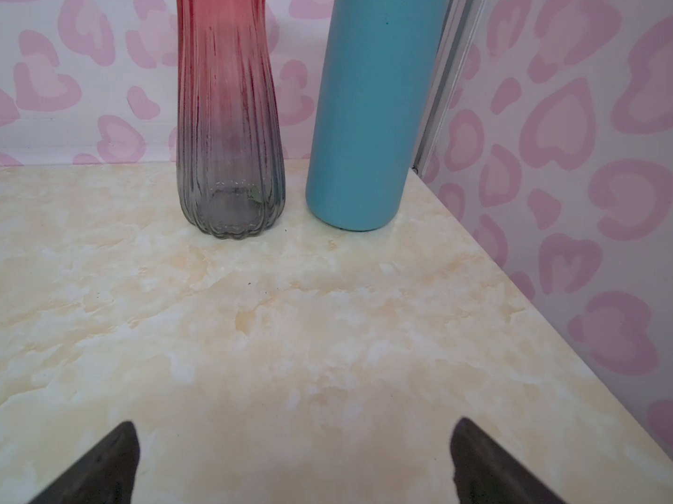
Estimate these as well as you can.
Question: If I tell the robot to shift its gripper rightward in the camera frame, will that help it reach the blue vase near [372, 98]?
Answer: yes

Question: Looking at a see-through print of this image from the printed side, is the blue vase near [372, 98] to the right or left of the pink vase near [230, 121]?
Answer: right

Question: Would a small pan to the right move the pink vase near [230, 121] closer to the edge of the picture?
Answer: yes

